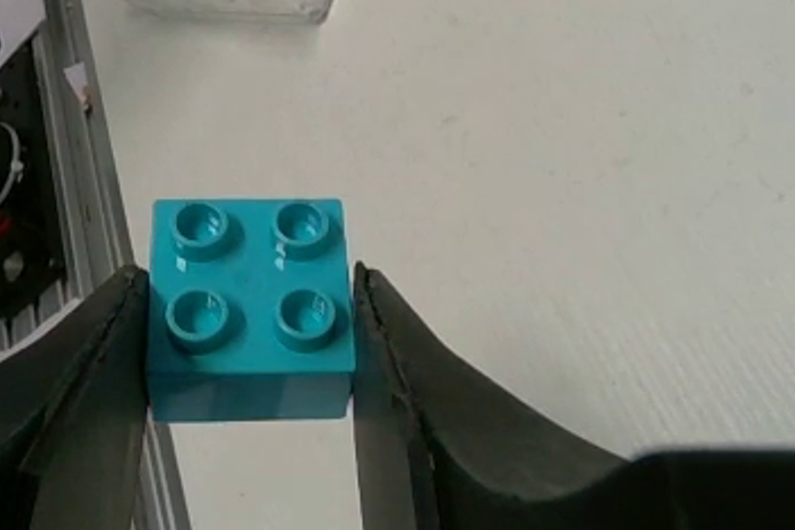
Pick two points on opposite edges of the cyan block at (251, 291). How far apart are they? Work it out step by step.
Actual size ≈ 3.5 cm
Opposite edges: (251, 200), (251, 420)
Apparent size = 420 − 200 = 220 px
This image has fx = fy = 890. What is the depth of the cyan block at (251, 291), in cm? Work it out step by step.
Distance from the camera = focal length × actual size / apparent size = 890 × 3.5 / 220 = 14.2 cm
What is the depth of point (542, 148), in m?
0.35
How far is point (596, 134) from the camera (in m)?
0.34
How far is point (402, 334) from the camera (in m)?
0.11
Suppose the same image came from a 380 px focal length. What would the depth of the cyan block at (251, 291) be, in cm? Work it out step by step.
Distance from the camera = focal length × actual size / apparent size = 380 × 3.5 / 220 = 6.0 cm
